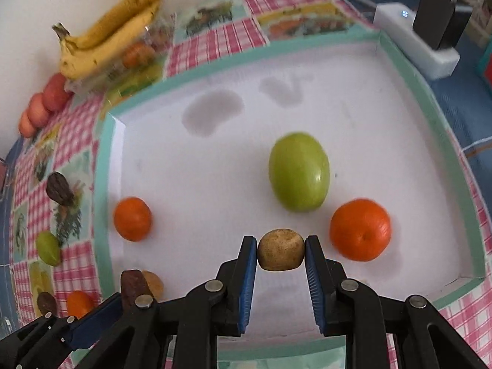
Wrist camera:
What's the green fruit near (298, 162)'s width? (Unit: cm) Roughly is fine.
About 4 cm, judging by the image.
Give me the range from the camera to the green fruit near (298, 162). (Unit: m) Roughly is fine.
The depth is 0.13 m.
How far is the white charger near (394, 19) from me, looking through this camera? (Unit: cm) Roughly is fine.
The depth is 19 cm.
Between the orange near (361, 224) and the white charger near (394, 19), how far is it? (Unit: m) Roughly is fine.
Approximately 0.24 m.
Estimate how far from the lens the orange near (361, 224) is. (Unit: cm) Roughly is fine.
It's 12 cm away.
